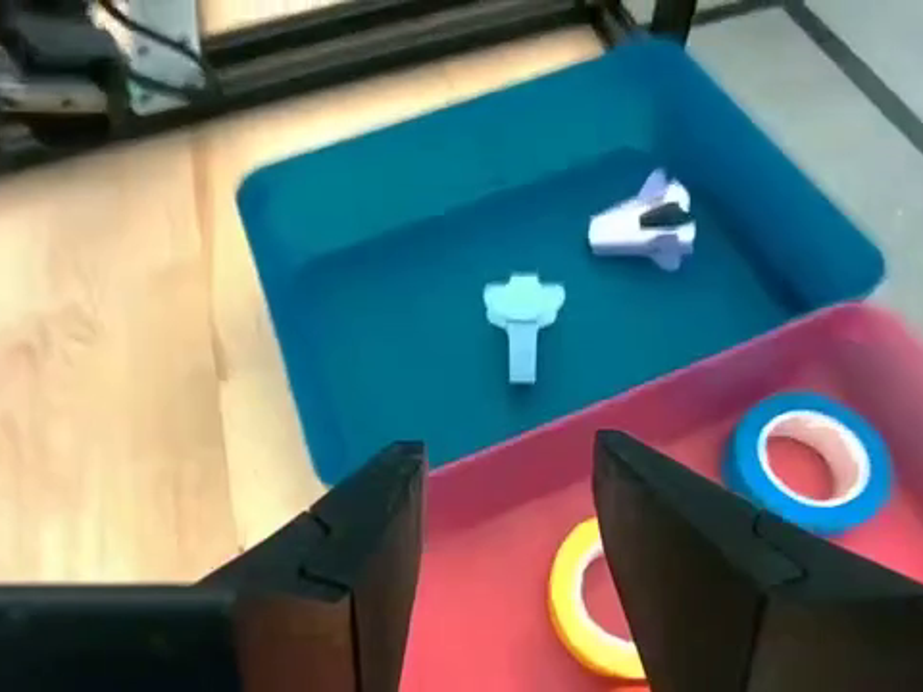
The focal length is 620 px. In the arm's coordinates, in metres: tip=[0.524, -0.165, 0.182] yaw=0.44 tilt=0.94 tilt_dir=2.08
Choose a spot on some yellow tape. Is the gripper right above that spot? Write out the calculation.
Yellow tape: pixel (570, 581)
Where the gripper would land: (512, 624)
Error right in the image ≈ 0.023 m
Error up in the image ≈ 0.010 m
Image right, in the arm's axes = (cos(yaw), sin(yaw)) = (cos(0.44), sin(0.44)) = (0.905, 0.426)
Image up, in the arm's axes = (-sin(yaw), cos(yaw)) = (-0.426, 0.905)
Move = error right * image right + error up * image up = 0.023 * (0.905, 0.426) + 0.010 * (-0.426, 0.905) = (0.017, 0.019) m
Goal = tip + move = (0.524, -0.165) + (0.017, 0.019) = (0.541, -0.146) m
Distance to move = sqrt(0.017^2 + 0.019^2) = 0.025 m
Lined up (within 0.02 m)? 0.025 >= 0.02, so no
